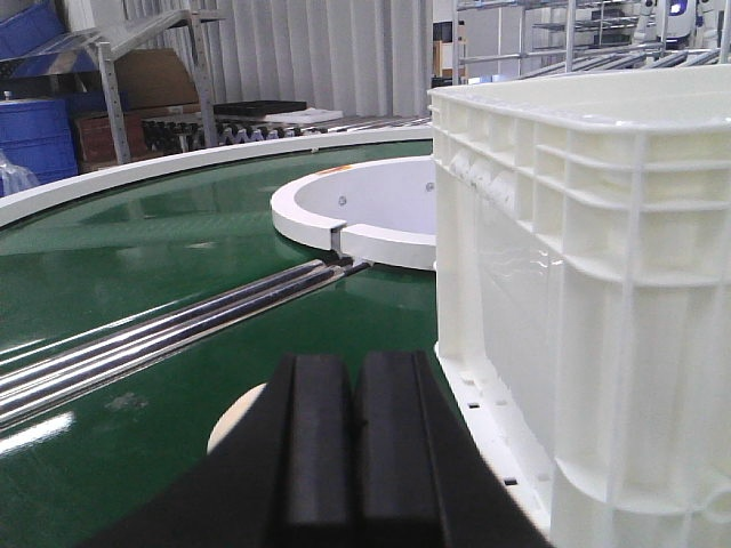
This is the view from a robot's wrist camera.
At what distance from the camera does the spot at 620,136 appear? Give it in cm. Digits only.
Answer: 17.9
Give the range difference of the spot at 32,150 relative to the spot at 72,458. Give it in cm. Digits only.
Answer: 214.1
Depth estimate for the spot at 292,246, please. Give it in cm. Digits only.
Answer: 79.6
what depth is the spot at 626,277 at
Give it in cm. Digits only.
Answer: 19.1
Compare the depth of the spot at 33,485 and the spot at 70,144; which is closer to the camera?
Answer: spot at 33,485
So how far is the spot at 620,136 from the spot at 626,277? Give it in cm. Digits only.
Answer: 4.7
